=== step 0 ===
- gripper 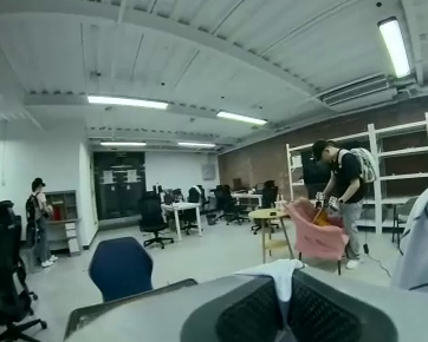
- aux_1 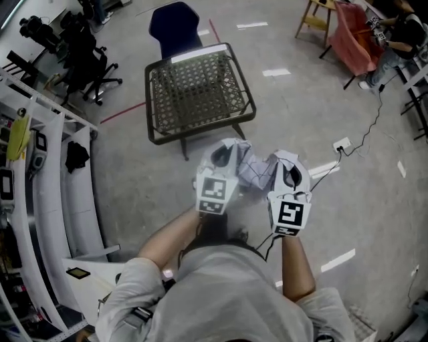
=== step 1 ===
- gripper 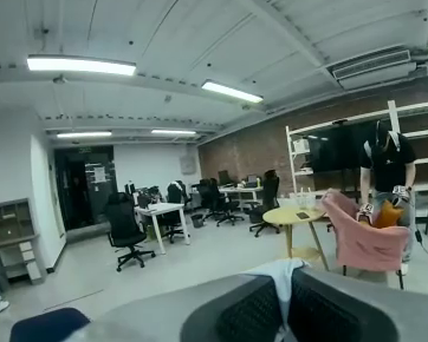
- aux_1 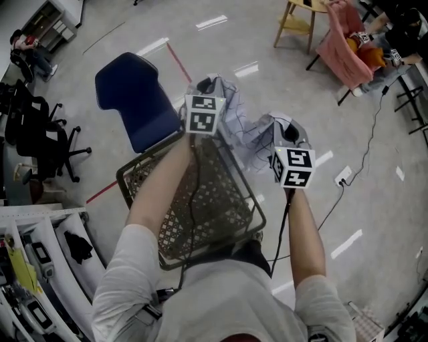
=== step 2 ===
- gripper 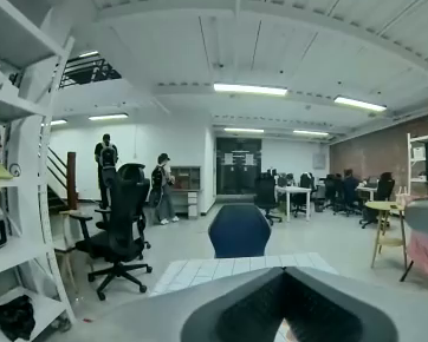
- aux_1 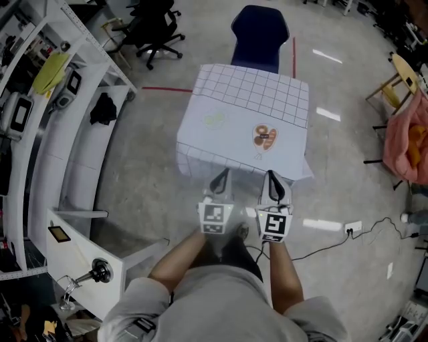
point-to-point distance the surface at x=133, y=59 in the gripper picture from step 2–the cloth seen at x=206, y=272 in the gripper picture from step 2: 3.30 m
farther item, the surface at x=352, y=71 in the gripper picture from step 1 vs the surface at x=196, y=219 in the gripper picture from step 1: the surface at x=196, y=219 in the gripper picture from step 1
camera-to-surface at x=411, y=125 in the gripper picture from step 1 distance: 1.60 m
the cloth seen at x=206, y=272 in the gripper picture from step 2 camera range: 0.64 m
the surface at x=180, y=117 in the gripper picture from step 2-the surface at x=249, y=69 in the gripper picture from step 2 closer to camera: the surface at x=249, y=69 in the gripper picture from step 2
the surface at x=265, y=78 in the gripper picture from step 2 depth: 2.92 m
